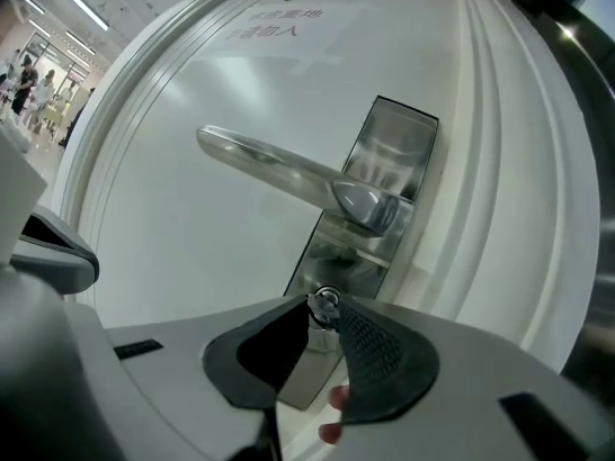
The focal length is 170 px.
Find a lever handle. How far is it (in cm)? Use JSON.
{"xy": [371, 207], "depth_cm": 7.4}
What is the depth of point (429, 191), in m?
0.131
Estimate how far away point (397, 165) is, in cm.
13.5
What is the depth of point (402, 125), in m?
0.141
